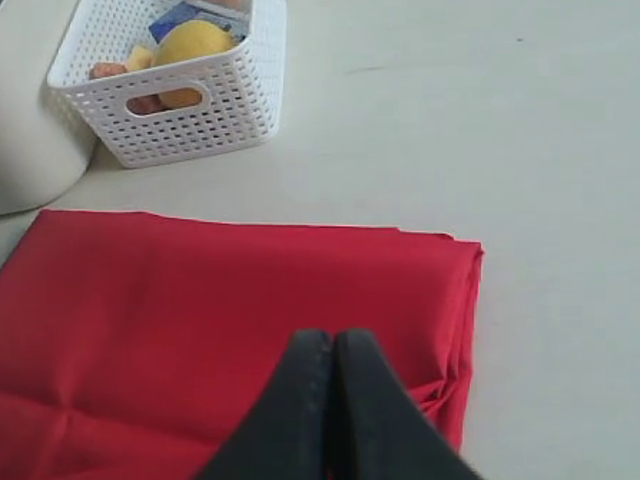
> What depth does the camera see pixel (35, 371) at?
approx. 42.8 centimetres
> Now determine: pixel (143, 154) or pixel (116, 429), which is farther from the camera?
pixel (143, 154)
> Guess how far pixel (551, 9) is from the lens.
approx. 54.1 centimetres
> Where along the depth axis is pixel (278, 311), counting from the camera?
approx. 41.2 centimetres
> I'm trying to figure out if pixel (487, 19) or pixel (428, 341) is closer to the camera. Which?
pixel (428, 341)
